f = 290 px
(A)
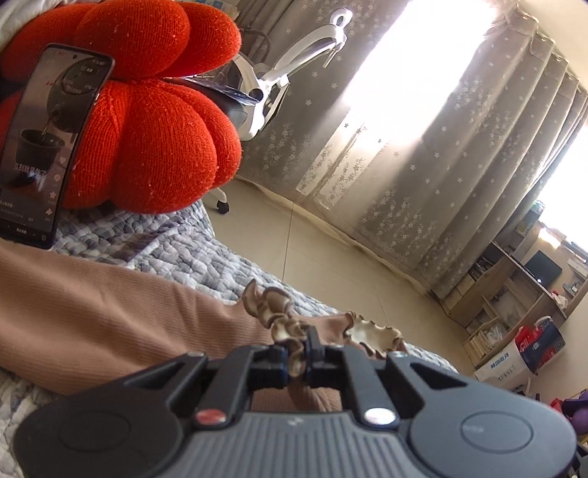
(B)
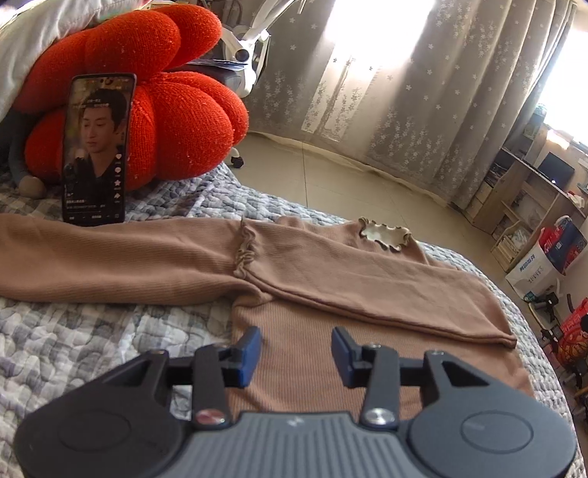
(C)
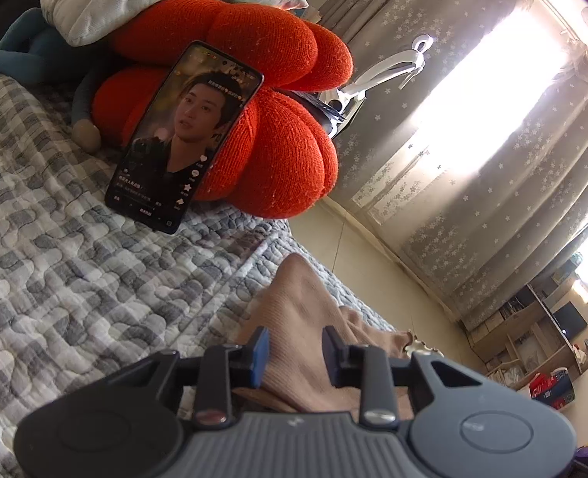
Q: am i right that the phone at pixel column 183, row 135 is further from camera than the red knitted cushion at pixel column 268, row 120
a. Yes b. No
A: b
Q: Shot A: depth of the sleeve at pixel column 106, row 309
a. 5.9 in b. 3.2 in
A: a
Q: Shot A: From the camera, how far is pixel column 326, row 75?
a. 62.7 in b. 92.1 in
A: a
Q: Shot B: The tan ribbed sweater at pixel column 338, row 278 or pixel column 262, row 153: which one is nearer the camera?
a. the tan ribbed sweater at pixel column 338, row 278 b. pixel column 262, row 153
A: a
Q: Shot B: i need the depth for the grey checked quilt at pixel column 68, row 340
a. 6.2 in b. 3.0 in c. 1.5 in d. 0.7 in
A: a
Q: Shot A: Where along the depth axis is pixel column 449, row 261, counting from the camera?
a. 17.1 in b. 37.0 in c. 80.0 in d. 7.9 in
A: c
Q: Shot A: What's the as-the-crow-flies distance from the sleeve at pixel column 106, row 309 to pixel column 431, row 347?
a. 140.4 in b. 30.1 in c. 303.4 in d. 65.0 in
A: d
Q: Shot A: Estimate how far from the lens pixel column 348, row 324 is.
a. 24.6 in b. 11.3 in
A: b
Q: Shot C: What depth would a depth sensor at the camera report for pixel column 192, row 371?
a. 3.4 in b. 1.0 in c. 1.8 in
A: a
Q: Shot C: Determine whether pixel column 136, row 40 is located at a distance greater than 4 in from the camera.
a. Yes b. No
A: a
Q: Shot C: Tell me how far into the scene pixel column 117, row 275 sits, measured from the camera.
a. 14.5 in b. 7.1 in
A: b
